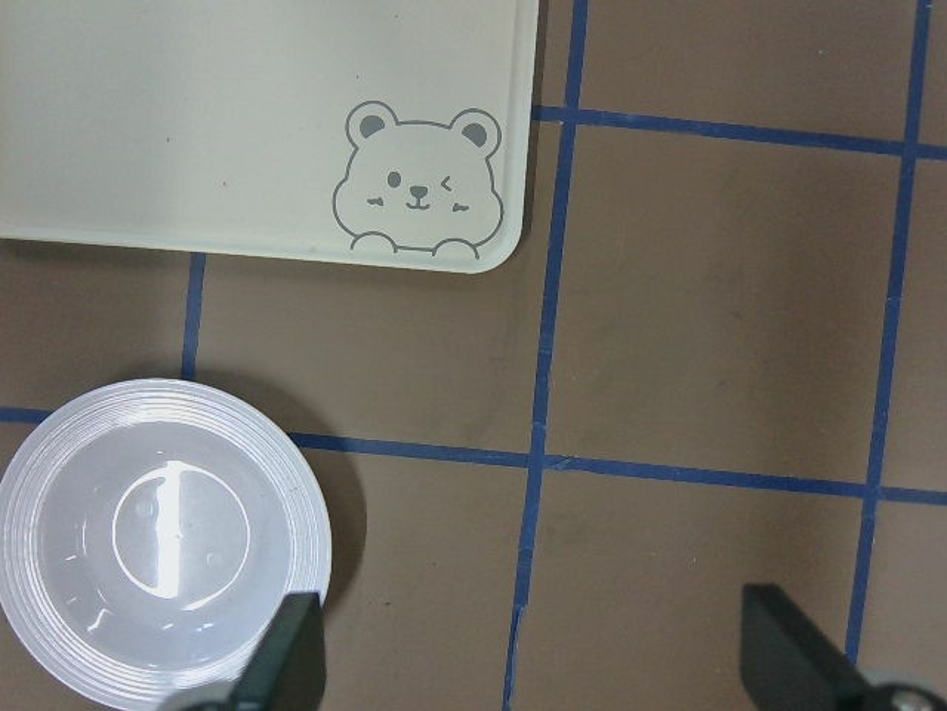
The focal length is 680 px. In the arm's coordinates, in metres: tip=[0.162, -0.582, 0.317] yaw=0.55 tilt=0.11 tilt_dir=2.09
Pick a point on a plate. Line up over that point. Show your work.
Plate: pixel (163, 511)
Spot straight below the gripper: (494, 447)
Offset right in the image ≈ -0.228 m
Offset up in the image ≈ -0.039 m
Image right, in the arm's axes = (cos(yaw), sin(yaw)) = (cos(0.55), sin(0.55)) = (0.853, 0.523)
Image up, in the arm's axes = (-sin(yaw), cos(yaw)) = (-0.523, 0.853)
Move = offset right · image right + offset up · image up = -0.228 · (0.853, 0.523) + (-0.039) · (-0.523, 0.853) = (-0.174, -0.153) m
Goal = tip + move = (0.162, -0.582) + (-0.174, -0.153) = (-0.012, -0.735) m
Length of the move = √((-0.174)² + (-0.153)²) = 0.232 m
Lined up before moving (within 0.02 m)? 0.232 ≥ 0.02, so no
